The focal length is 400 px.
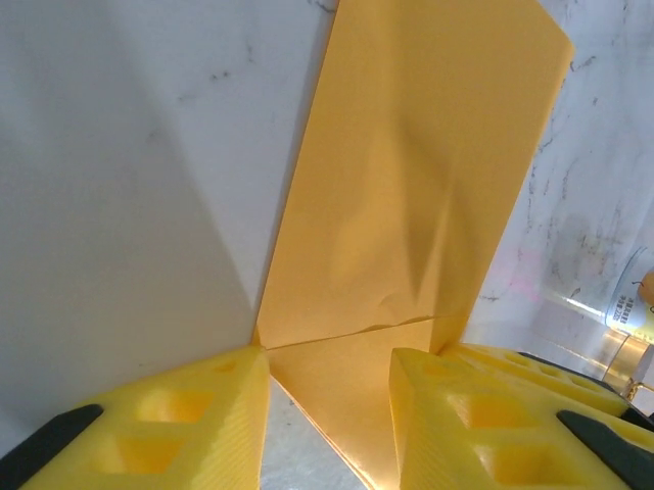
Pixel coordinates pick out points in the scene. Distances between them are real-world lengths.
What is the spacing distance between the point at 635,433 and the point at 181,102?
142mm

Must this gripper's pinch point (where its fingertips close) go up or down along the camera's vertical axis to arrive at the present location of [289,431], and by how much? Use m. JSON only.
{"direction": "down", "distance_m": 0.021}

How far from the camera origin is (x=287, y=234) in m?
0.085

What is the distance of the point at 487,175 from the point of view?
0.424 feet

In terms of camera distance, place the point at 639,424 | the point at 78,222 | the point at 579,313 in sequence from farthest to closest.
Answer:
1. the point at 579,313
2. the point at 639,424
3. the point at 78,222

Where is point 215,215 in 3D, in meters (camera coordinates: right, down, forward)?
(-0.020, -0.005, 0.072)

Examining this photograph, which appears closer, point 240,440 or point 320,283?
point 240,440

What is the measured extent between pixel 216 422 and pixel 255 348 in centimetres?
2.8

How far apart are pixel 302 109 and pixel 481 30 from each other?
60 mm

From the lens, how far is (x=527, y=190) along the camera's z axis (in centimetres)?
15.3

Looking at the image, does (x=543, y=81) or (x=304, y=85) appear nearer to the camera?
(x=304, y=85)

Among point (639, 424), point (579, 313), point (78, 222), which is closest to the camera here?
point (78, 222)

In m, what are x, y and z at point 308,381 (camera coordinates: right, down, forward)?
(-0.005, 0.036, 0.105)

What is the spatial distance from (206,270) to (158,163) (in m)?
0.022

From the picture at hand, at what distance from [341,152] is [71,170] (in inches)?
2.00

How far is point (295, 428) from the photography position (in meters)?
0.109

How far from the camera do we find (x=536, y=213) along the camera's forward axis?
0.167m

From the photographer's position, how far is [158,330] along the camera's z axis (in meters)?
0.073

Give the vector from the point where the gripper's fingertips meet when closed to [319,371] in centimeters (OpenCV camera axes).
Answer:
(-0.3, 0.5, 1.2)

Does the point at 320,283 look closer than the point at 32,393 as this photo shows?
No

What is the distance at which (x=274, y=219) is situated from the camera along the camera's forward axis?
8.1 cm

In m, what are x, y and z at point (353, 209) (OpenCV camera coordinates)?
(0.006, -0.008, 0.094)

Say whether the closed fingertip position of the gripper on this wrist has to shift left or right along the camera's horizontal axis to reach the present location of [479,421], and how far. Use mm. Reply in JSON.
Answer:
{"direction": "right", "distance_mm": 27}

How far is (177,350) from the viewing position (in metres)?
0.077

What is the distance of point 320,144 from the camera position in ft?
0.269

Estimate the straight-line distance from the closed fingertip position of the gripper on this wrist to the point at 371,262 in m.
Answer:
0.029

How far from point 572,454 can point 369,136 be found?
6.8 cm
